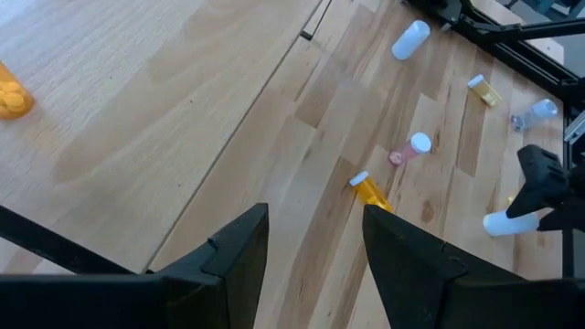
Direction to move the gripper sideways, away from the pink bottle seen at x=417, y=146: left.
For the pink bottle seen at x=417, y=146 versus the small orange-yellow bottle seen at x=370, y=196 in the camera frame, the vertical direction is up.
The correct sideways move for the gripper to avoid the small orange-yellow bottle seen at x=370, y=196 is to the left.
